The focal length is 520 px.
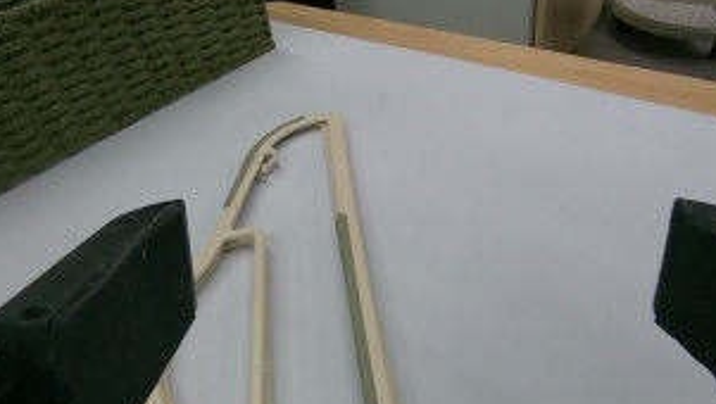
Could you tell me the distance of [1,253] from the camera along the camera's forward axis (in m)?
0.355

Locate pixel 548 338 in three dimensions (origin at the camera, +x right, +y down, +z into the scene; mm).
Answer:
(93, 67, 250)

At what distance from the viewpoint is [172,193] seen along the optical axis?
38.2 centimetres

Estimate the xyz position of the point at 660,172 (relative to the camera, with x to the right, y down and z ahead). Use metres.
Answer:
(0.198, -0.020, 0.330)

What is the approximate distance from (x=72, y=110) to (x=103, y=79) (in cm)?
3.6

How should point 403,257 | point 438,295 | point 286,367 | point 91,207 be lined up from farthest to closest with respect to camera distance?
point 91,207 → point 403,257 → point 438,295 → point 286,367

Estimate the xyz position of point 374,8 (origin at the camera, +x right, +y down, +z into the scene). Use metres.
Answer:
(0.058, -0.662, 1.744)

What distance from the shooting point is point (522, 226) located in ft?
1.018

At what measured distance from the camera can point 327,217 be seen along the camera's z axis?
1.117 feet

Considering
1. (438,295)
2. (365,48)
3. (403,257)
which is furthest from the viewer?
(365,48)

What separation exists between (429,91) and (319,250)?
202 millimetres

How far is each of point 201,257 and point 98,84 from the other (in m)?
0.219

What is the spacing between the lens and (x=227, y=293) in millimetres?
301

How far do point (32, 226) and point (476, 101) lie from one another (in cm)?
34.9

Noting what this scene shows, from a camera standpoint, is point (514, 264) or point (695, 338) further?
point (514, 264)

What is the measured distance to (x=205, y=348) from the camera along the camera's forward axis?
27.3 centimetres

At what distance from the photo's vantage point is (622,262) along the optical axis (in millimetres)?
279

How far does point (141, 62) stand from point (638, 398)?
443 millimetres

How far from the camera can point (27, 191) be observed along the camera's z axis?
40.8cm

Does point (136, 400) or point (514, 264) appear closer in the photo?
point (136, 400)

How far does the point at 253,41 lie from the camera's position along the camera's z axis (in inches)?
21.18

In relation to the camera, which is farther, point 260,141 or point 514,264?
point 260,141

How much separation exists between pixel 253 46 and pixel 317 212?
27.1cm
